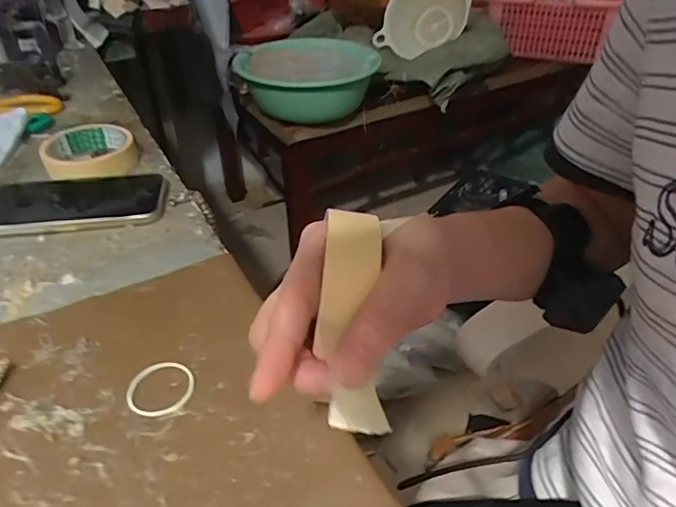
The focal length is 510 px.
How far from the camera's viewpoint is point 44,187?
501 millimetres

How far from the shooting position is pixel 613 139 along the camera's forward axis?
12.30 inches

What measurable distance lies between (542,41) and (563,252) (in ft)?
3.819

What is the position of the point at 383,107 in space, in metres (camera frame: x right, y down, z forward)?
(0.107, -0.341, 1.193)

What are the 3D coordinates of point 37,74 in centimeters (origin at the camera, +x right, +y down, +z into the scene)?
(-43.6, -26.0, 73.8)

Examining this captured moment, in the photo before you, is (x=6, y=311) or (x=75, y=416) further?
(x=6, y=311)

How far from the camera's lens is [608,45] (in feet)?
0.951

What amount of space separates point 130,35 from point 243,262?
819 mm

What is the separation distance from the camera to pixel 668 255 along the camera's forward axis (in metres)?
0.241

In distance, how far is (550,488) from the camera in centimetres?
36.0

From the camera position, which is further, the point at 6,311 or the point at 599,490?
the point at 6,311

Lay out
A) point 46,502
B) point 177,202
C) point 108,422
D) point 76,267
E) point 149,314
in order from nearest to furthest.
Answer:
point 46,502, point 108,422, point 149,314, point 76,267, point 177,202

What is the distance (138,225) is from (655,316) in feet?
1.321

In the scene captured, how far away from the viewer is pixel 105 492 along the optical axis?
27.5cm

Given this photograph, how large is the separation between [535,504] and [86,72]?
0.835 metres

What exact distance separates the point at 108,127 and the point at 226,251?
245mm

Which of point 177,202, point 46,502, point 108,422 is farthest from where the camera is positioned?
point 177,202

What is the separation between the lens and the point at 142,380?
1.080 feet

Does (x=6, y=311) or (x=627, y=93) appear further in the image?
(x=6, y=311)

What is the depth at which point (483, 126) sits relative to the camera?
1428 millimetres

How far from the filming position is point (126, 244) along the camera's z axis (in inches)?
17.56

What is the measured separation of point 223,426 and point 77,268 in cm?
21.2

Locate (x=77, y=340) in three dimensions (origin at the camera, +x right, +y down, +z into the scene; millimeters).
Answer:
(-182, 61, 355)
